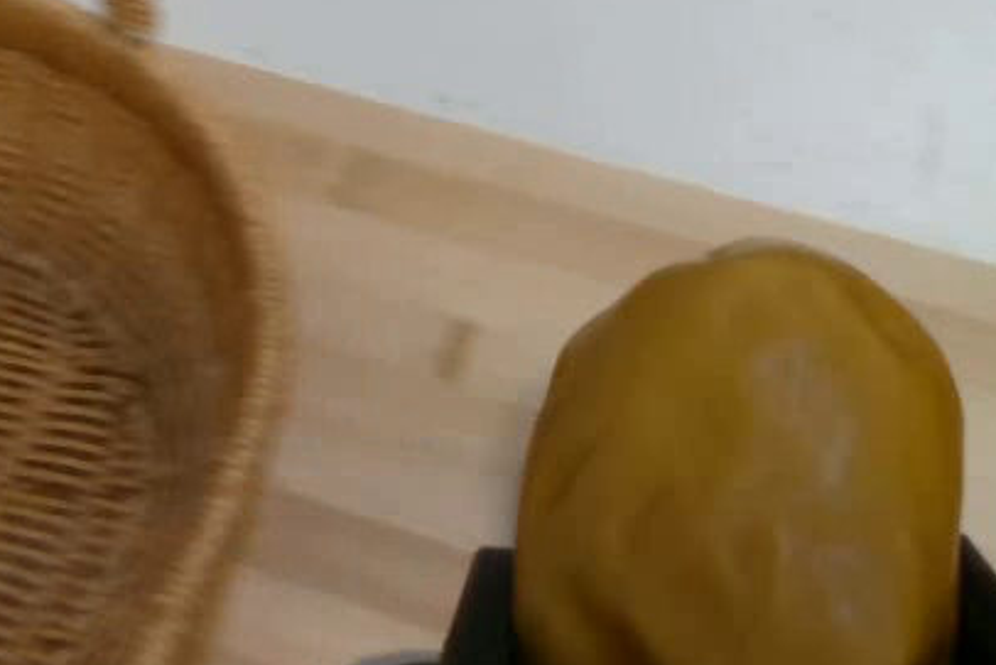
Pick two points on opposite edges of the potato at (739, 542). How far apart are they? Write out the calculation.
True size ≈ 4.7 cm
Endpoints: (516, 538), (957, 546)
Size in the image = √((957 - 516)² + (546 - 538)²) = 441 px
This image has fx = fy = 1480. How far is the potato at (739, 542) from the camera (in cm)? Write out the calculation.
Depth = focal length × true size / size in the image = 1480 × 4.7 / 441 = 15.8 cm
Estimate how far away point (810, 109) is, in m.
0.502
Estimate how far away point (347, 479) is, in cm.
43.0
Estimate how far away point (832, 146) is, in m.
0.494
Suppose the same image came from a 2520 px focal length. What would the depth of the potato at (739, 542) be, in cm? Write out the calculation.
Depth = focal length × true size / size in the image = 2520 × 4.7 / 441 = 26.9 cm
